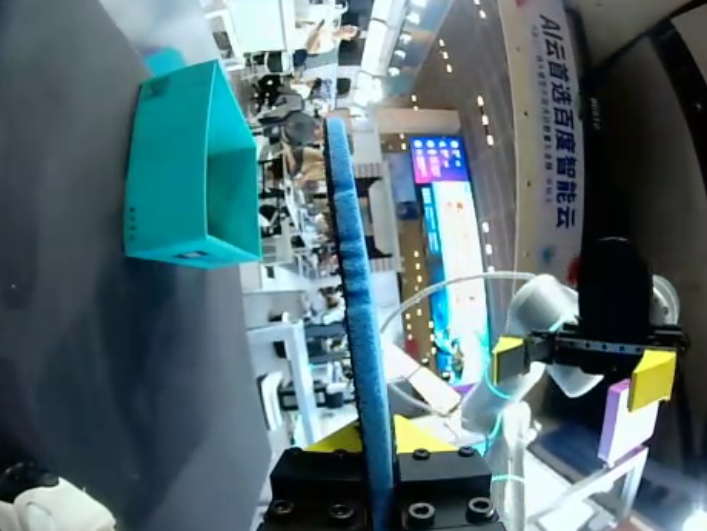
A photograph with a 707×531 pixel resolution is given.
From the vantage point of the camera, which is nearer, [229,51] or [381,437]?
[381,437]

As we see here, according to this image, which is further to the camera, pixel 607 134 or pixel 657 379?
pixel 607 134

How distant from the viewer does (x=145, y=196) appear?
0.389m

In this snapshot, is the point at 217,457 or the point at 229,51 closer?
the point at 217,457

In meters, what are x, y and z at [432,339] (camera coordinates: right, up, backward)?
(1.556, -1.453, -6.179)

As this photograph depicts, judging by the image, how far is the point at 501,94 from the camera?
4.797m

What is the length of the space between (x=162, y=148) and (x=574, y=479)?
14.464 feet

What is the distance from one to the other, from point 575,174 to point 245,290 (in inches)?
197.02

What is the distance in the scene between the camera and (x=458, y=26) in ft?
16.306

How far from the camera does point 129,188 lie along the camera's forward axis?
0.389 metres

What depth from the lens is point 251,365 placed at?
1002 mm

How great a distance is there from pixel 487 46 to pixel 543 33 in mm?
1251

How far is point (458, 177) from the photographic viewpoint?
6.345m

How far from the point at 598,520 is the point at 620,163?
4295 millimetres

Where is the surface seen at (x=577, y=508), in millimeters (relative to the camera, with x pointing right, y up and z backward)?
(2171, -2383, -1954)

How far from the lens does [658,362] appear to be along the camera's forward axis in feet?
0.330

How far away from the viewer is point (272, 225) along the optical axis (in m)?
2.946

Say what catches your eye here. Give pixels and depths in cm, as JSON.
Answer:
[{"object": "insole", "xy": [355, 287], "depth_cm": 6.8}]
